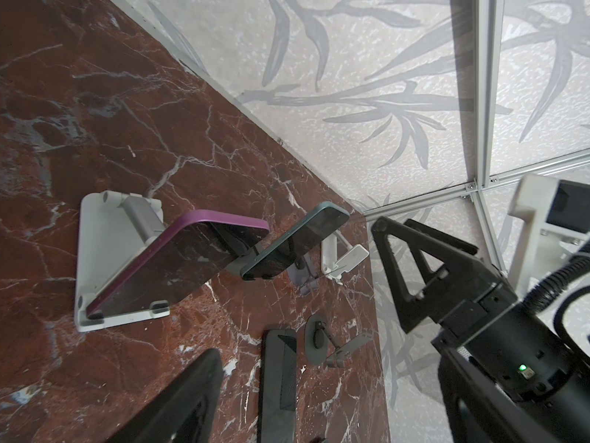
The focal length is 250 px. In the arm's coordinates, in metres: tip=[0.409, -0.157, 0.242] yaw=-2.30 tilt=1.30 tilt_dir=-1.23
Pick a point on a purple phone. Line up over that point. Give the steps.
Purple phone: at (202, 242)
Going straight down, the gripper lands at: (66, 375)
Error right in the picture ≈ -0.004 m
Error up in the picture ≈ 0.070 m
Picture right, in the arm's axes = (cos(yaw), sin(yaw)) = (cos(-2.30), sin(-2.30)) = (-0.666, -0.746)
Picture up, in the arm's axes = (-sin(yaw), cos(yaw)) = (0.746, -0.666)
Move = error right × picture right + error up × picture up = -0.004 × (-0.666, -0.746) + 0.070 × (0.746, -0.666) = (0.055, -0.044) m
New position = tip + move = (0.409, -0.157) + (0.055, -0.044) = (0.464, -0.201) m
Length of the move = √(0.055² + (-0.044)²) = 0.070 m
Lined up before the move (within 0.02 m)? 0.070 ≥ 0.02, so no
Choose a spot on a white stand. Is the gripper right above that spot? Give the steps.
White stand: at (116, 234)
Going straight down, the gripper lands at: (66, 375)
Error right in the picture ≈ -0.013 m (measured parallel to the ground, though from here the point appears right of the landing spot)
Error up in the picture ≈ 0.104 m
Picture right, in the arm's axes = (cos(yaw), sin(yaw)) = (cos(-2.30), sin(-2.30)) = (-0.666, -0.746)
Picture up, in the arm's axes = (-sin(yaw), cos(yaw)) = (0.746, -0.666)
Move = error right × picture right + error up × picture up = -0.013 × (-0.666, -0.746) + 0.104 × (0.746, -0.666) = (0.086, -0.060) m
New position = tip + move = (0.409, -0.157) + (0.086, -0.060) = (0.495, -0.217) m
Length of the move = √(0.086² + (-0.060)²) = 0.105 m
Lined up (within 0.02 m)? 0.105 ≥ 0.02, so no
